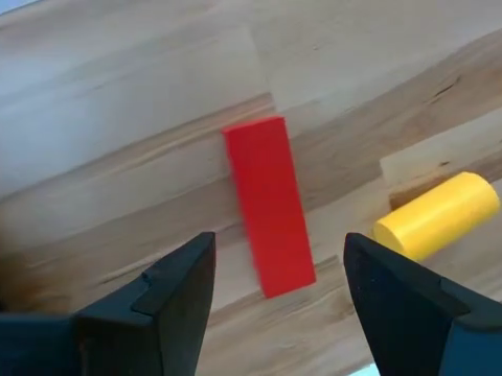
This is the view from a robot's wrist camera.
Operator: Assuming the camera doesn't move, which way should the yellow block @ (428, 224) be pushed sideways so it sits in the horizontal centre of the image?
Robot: Left
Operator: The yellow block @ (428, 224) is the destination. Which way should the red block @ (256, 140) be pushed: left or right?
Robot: Right
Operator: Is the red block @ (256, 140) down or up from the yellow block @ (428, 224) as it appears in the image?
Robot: Up
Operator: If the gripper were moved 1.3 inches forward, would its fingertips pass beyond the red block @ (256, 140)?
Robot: No
